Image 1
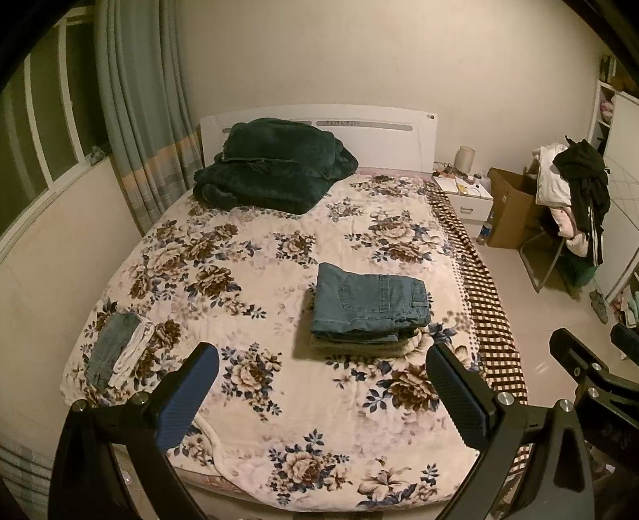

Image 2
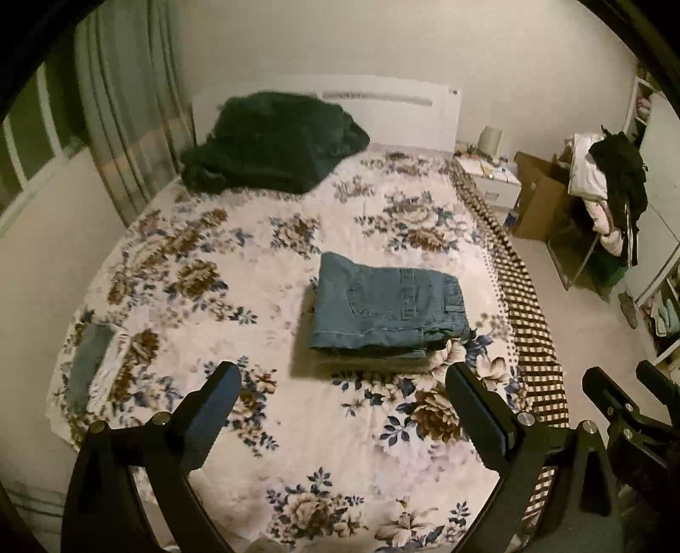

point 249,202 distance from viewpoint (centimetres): 91.6
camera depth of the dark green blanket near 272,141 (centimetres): 95.9
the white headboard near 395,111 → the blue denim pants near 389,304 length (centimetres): 126.9
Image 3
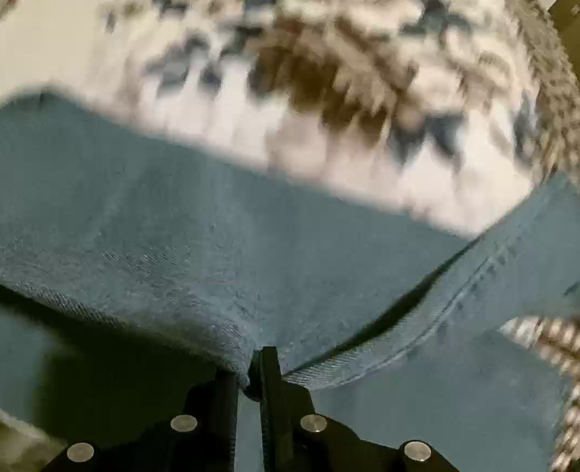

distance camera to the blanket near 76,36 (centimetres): 18.4
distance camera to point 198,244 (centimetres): 15.3
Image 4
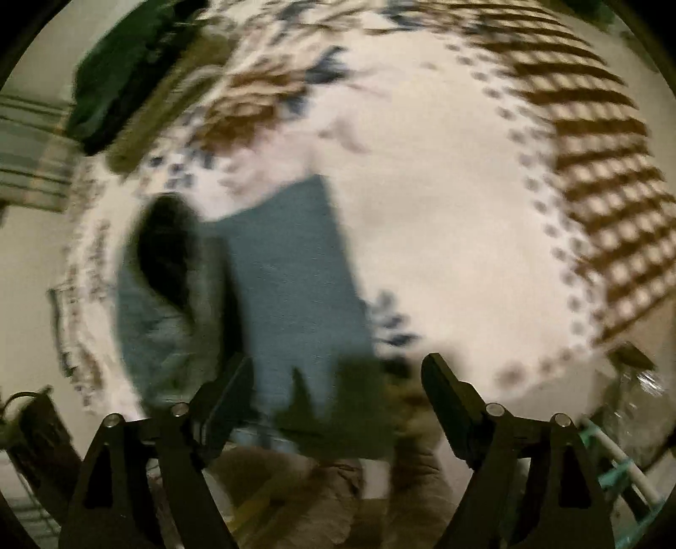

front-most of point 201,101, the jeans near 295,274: jeans near 295,274
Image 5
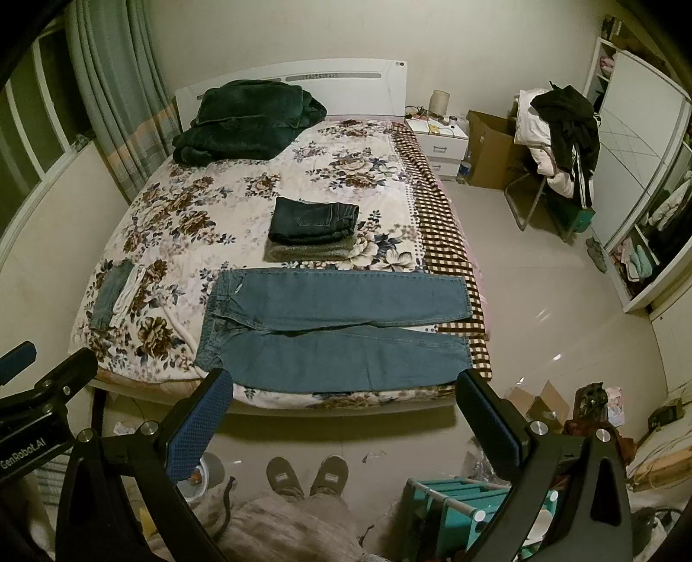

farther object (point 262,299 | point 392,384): point 262,299
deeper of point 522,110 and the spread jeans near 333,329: point 522,110
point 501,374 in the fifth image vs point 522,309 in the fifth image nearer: point 501,374 in the fifth image
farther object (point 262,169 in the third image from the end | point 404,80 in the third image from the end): point 404,80 in the third image from the end
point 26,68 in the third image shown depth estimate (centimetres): 17.2
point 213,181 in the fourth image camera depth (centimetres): 24.9
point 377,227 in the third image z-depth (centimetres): 18.6
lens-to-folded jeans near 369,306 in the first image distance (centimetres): 63.6
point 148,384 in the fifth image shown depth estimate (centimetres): 62.5
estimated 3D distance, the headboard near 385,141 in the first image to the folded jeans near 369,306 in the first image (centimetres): 127.7
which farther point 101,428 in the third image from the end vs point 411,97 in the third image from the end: point 411,97 in the third image from the end
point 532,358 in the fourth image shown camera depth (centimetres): 15.6
